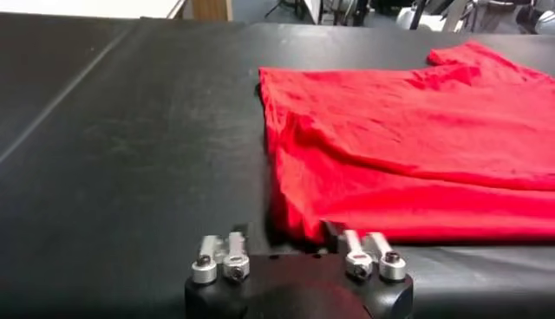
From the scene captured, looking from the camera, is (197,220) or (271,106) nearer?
(197,220)

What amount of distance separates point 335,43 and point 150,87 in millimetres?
349

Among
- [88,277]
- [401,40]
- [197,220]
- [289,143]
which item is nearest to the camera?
[88,277]

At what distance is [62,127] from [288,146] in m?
0.255

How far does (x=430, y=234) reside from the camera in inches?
9.94

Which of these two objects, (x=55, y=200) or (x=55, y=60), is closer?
(x=55, y=200)

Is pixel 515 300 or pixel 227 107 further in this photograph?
pixel 227 107

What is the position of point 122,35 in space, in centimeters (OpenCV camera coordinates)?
(-28.6, -23.1, 52.0)

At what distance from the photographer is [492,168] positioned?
0.960ft

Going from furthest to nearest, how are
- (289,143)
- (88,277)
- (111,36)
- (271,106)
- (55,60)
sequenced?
(111,36) → (55,60) → (271,106) → (289,143) → (88,277)

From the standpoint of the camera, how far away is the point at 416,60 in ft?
1.691

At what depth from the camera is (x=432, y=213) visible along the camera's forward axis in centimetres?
26.1

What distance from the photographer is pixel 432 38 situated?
1.971 feet

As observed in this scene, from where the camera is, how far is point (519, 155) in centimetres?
31.5

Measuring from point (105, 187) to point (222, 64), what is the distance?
0.899ft

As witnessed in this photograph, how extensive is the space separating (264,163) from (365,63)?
0.307 m

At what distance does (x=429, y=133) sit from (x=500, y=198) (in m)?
0.098

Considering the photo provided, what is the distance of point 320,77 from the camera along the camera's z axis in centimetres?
41.5

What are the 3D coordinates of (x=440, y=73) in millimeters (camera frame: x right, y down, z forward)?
(257, -137, 445)

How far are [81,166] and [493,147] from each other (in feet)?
1.449

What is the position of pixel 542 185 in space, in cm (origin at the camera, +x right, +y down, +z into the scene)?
(26.0, 2.4, 27.7)

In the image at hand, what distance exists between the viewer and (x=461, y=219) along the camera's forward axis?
0.852 ft

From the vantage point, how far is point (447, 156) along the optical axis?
0.991ft
